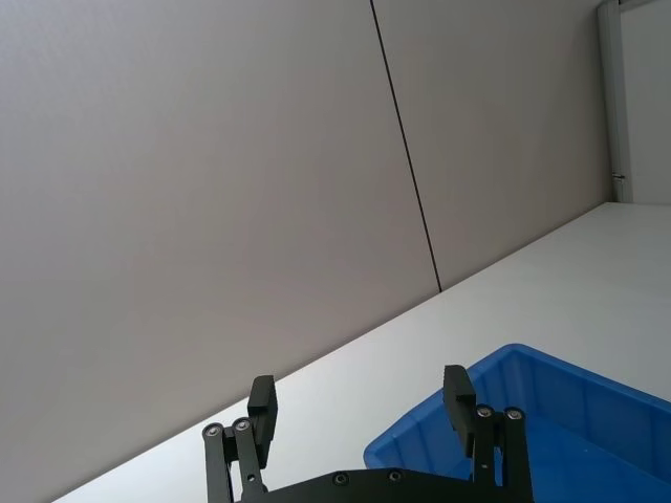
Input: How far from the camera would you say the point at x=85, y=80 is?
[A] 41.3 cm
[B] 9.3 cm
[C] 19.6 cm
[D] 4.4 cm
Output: [A] 41.3 cm
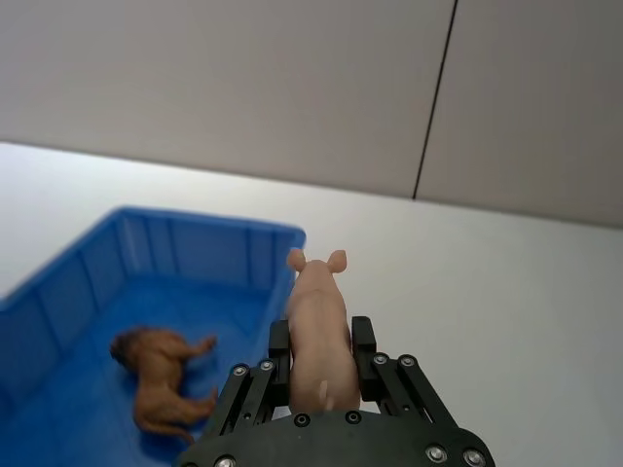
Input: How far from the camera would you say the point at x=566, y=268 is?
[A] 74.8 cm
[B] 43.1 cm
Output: [B] 43.1 cm
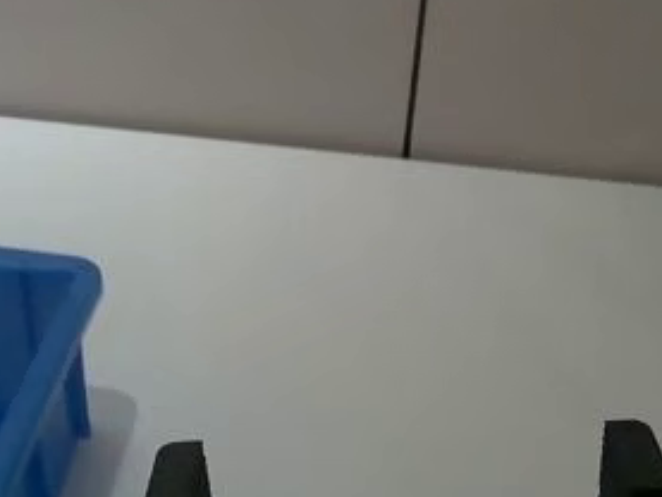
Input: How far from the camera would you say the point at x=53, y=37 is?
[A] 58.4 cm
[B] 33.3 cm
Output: [A] 58.4 cm
